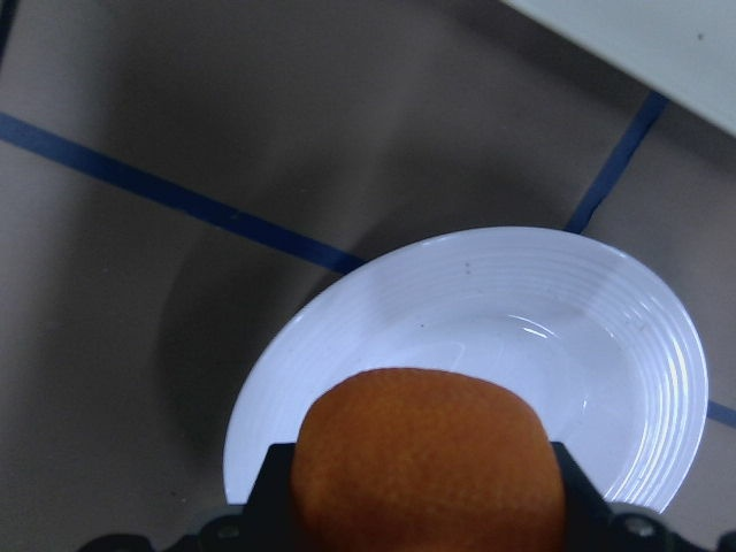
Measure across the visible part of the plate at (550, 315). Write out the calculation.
True size ≈ 20.0 cm
Edge pixels: (256, 362), (705, 371)
Size in the image = √((705 - 256)² + (371 - 362)²) = 449 px
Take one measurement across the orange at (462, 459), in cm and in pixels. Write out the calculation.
True size ≈ 6.6 cm
Edge pixels: (294, 459), (554, 459)
Size in the image = 554 - 294 = 260 px
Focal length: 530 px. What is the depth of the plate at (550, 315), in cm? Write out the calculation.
Distance = focal length · true size / size in the image = 530 · 20.0 / 449 = 23.6 cm
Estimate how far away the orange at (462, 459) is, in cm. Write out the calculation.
Distance = focal length · true size / size in the image = 530 · 6.6 / 260 = 13.5 cm
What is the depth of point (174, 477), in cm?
26.7
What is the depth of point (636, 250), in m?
0.25
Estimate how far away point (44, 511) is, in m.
0.27
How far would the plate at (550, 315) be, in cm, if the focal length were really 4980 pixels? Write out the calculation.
Distance = focal length · true size / size in the image = 4980 · 20.0 / 449 = 221.8 cm
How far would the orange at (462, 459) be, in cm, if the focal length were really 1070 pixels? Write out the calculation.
Distance = focal length · true size / size in the image = 1070 · 6.6 / 260 = 27.2 cm
